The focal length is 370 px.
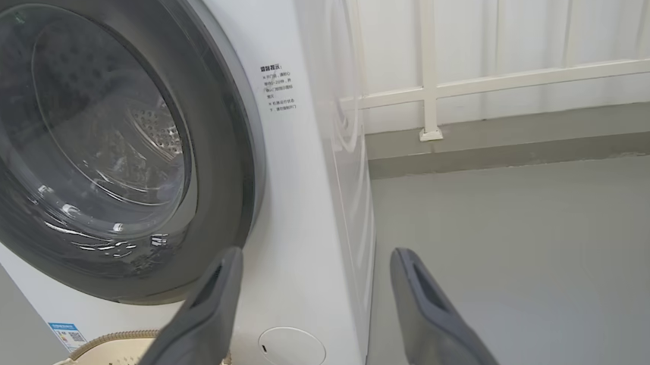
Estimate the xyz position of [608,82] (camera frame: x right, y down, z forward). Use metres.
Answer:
(0.837, -0.294, 1.132)

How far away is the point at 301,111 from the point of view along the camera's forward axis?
0.377m

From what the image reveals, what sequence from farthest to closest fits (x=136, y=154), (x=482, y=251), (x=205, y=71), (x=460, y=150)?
(x=460, y=150)
(x=482, y=251)
(x=136, y=154)
(x=205, y=71)

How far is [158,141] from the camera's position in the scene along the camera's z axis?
447 millimetres

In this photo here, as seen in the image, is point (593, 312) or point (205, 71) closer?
point (205, 71)

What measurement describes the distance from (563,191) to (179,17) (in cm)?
97.7

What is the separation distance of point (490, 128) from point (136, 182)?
1.071 m

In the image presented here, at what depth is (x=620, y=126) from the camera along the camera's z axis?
1053 mm

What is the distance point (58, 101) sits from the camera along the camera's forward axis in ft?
1.490

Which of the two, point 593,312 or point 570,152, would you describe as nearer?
point 593,312

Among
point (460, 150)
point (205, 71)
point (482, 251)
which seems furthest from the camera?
point (460, 150)

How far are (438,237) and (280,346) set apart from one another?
48.1cm

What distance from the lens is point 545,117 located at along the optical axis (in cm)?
120.4

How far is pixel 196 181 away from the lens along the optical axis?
40.5cm

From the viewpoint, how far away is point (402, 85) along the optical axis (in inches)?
45.37

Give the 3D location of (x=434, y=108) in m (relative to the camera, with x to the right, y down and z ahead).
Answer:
(0.328, -0.221, 1.149)

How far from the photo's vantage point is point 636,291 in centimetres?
62.7

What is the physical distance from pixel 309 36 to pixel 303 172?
137 millimetres

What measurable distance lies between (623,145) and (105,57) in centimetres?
122.7

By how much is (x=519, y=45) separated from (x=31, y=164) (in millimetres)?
1185

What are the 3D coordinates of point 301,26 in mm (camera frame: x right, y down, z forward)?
(-22, -143, 347)

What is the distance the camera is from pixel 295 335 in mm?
534

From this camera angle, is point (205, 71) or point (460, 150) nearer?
point (205, 71)
